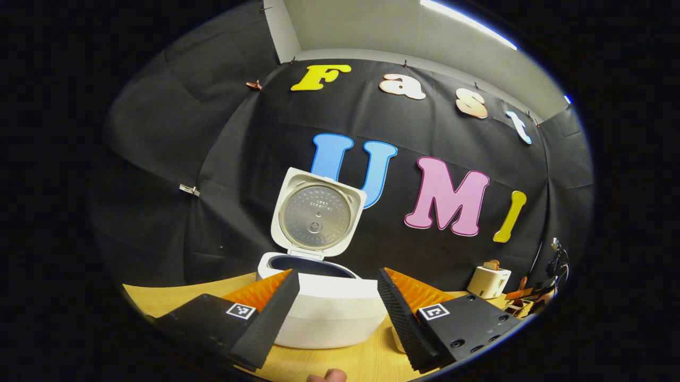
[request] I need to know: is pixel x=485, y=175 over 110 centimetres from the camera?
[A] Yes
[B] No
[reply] B
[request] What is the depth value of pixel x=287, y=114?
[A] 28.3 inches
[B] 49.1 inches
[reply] A
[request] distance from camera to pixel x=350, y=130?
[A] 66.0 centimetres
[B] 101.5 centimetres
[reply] A
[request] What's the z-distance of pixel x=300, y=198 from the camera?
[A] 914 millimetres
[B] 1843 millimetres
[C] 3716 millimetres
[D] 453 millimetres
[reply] D
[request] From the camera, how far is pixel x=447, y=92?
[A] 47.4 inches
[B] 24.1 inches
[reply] B
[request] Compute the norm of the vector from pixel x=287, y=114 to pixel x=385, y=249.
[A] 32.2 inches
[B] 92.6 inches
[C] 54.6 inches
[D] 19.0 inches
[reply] A
